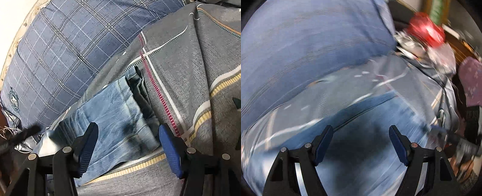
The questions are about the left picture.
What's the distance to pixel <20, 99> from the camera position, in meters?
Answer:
0.626 m
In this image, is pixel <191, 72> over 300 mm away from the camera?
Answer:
No
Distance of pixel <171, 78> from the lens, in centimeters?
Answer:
21.8 cm
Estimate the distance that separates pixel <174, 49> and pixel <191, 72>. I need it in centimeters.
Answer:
8.8 cm
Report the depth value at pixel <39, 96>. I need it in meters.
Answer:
0.594 m
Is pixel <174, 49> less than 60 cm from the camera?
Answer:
Yes
